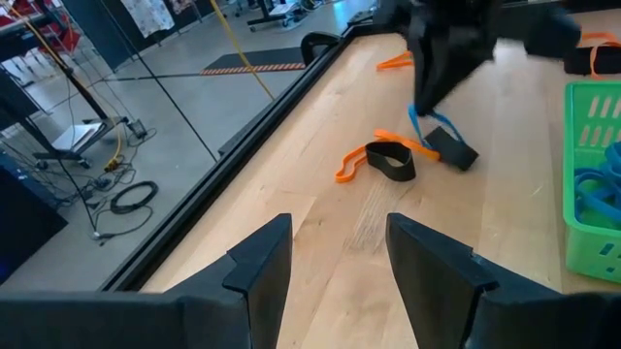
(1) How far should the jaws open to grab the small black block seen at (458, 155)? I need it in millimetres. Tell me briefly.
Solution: For the small black block seen at (458, 155), the width is 23 millimetres.
